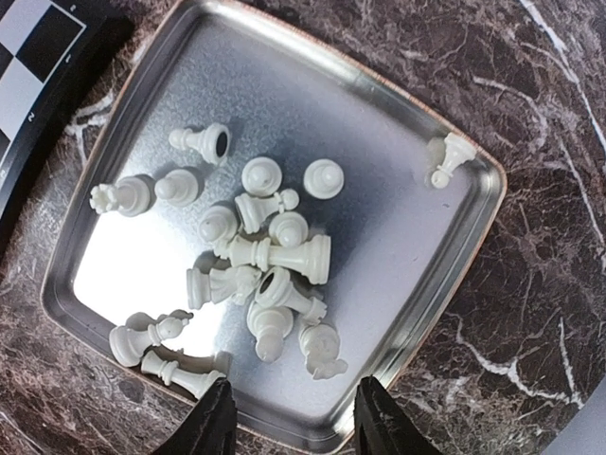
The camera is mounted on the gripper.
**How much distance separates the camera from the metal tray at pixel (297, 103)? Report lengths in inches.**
It's about 5.1 in away.

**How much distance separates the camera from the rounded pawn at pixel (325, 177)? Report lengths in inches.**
It's about 5.0 in away.

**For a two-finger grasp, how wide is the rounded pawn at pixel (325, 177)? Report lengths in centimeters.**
About 1.6 cm.

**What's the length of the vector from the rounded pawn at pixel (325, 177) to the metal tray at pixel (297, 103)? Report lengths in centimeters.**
Straight line: 3.4 cm.

